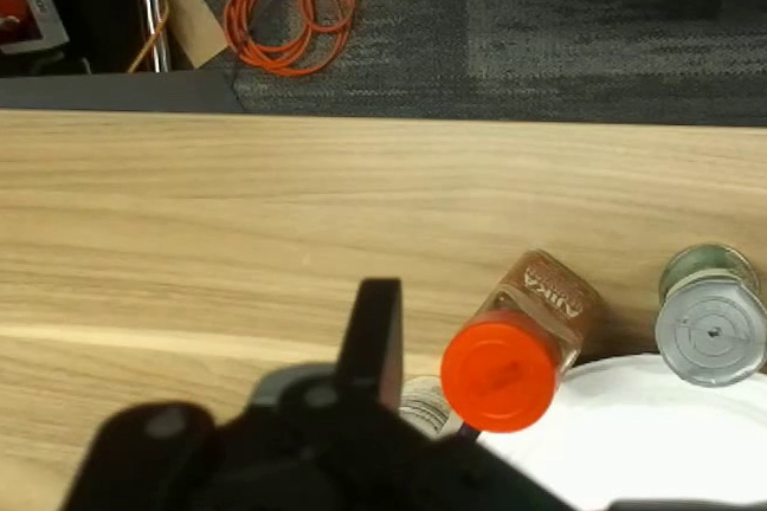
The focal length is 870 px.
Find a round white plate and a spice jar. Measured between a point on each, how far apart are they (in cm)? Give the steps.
Round white plate: pixel (640, 435), depth ≈ 41.9 cm
Spice jar: pixel (509, 355), depth ≈ 31.8 cm
Gap in the image plane ≈ 8.9 cm
Depth gap = 41.9 − 31.8 = 10.1 cm
Distance = √(gap in the image plane² + depth gap²) = √(8.9² + 10.1²) = 13.5 cm
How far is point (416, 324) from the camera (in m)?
0.441
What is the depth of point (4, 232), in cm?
49.3
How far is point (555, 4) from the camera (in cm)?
144.5
